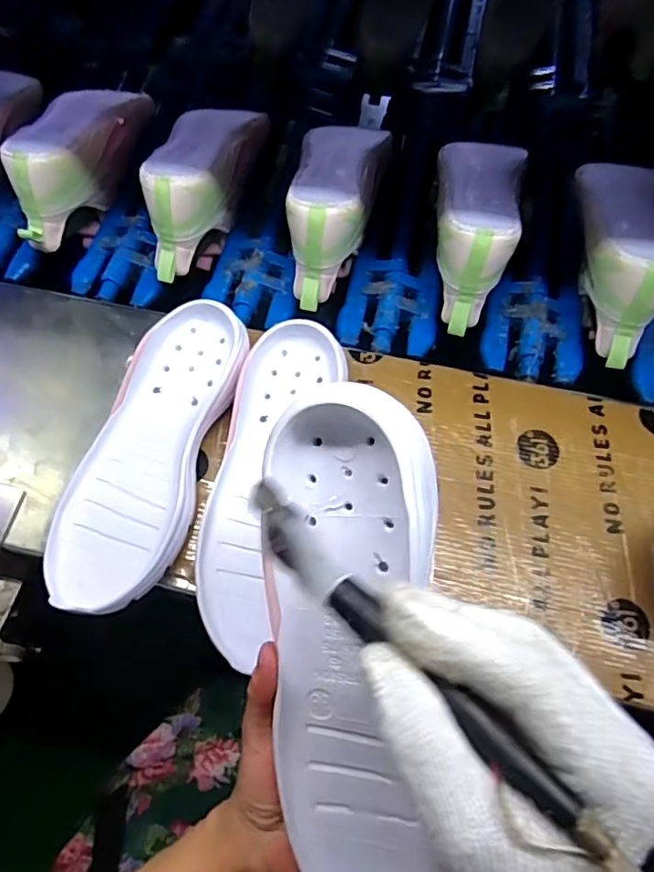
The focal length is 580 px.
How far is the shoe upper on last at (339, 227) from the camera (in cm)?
56.8
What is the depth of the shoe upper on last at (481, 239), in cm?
55.1
